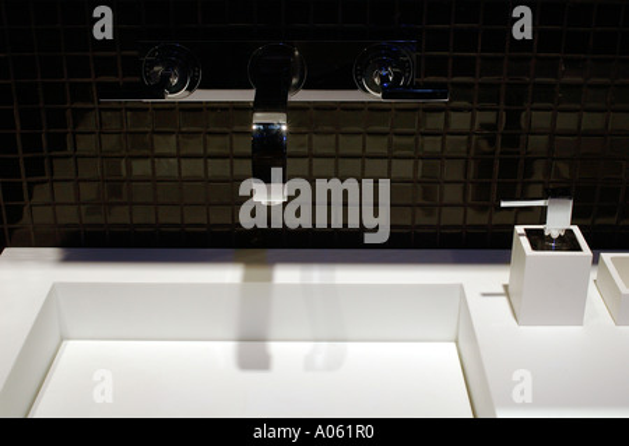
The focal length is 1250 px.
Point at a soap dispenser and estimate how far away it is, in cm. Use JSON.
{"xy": [550, 266], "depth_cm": 120.0}
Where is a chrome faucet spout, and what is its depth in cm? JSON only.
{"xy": [273, 106], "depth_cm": 114.1}
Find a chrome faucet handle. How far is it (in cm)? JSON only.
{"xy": [393, 74], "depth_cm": 123.8}
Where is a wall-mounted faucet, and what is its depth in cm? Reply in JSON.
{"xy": [276, 85], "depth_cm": 117.7}
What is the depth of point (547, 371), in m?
1.16
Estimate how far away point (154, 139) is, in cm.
131.6
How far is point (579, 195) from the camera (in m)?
1.34
